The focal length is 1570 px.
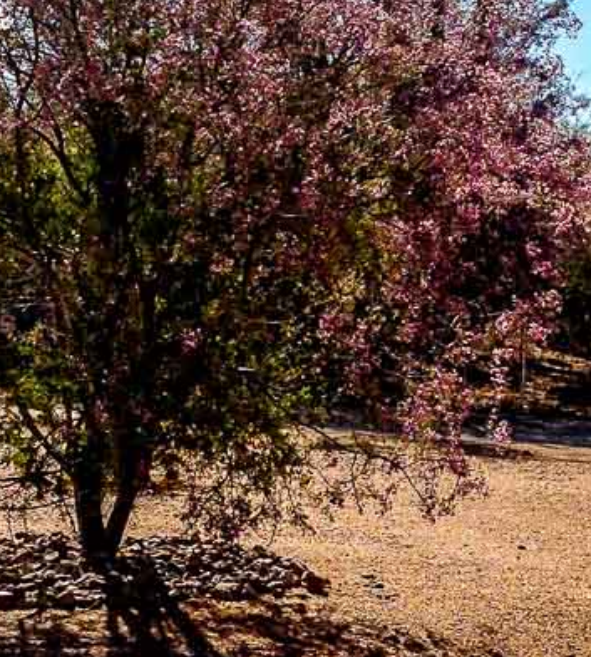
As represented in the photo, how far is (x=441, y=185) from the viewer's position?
6712mm

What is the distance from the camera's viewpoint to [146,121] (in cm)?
639

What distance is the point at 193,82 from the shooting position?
6317mm

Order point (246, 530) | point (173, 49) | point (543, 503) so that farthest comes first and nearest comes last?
point (543, 503) → point (246, 530) → point (173, 49)

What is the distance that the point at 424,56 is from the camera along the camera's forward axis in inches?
264

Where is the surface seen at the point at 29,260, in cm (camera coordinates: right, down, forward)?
(-116, -29, 676)

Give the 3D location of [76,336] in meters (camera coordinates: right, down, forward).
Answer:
(-0.95, 0.03, 6.75)

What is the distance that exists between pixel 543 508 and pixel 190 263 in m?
5.05

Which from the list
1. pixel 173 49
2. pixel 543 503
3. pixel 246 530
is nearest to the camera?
pixel 173 49

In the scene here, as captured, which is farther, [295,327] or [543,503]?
[543,503]

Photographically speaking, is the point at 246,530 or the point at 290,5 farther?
the point at 246,530

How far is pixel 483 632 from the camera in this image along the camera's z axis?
24.4 feet

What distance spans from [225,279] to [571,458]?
7861 mm

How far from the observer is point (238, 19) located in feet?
20.9

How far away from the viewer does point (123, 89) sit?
20.8 feet

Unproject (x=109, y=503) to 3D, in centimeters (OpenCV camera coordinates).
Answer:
(-111, 104, 939)

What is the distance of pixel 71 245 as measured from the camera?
686cm

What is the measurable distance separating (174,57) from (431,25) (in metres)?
1.42

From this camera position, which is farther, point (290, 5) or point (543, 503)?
point (543, 503)

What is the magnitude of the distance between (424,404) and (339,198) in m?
0.94

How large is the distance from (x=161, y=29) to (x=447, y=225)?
1493mm

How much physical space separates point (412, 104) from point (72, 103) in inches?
57.0

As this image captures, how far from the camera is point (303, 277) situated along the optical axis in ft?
22.0
